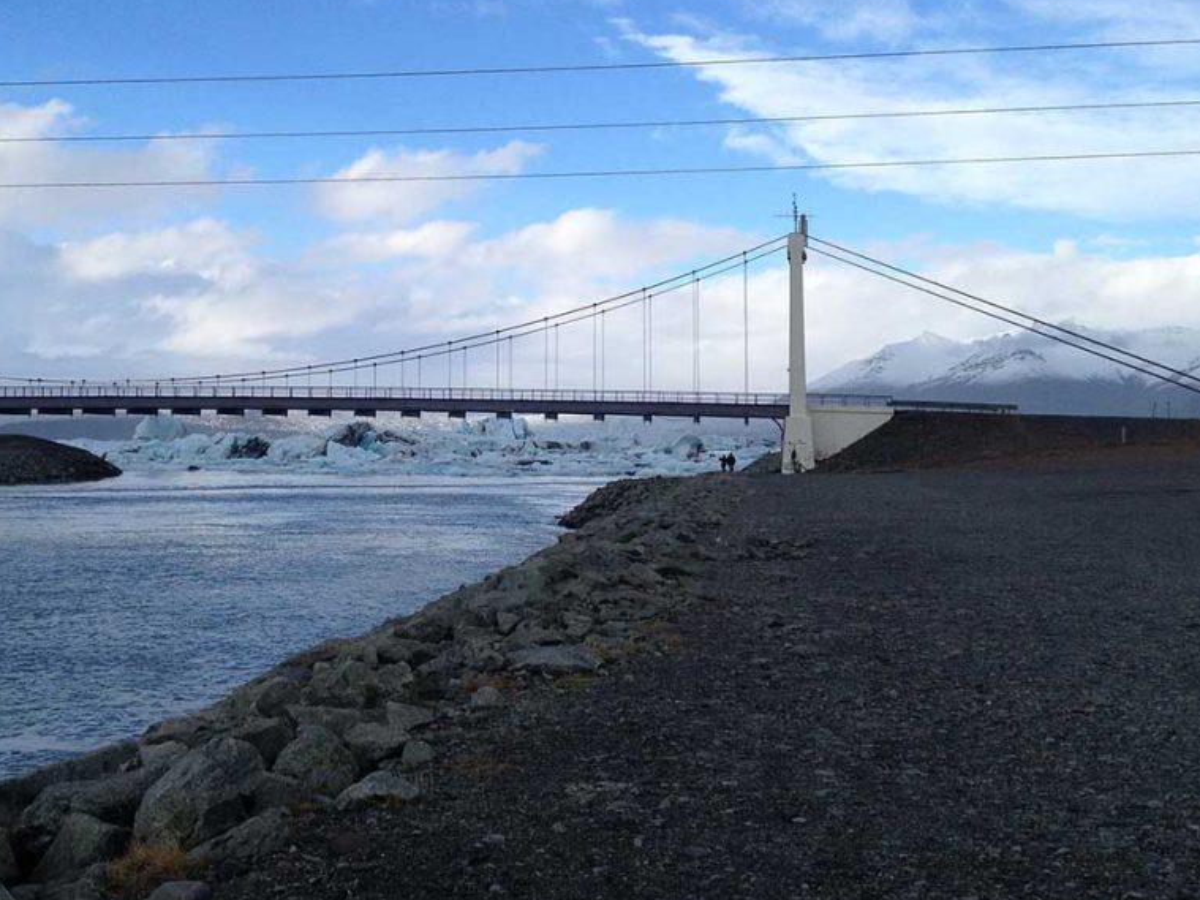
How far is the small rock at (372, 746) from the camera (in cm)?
675.8
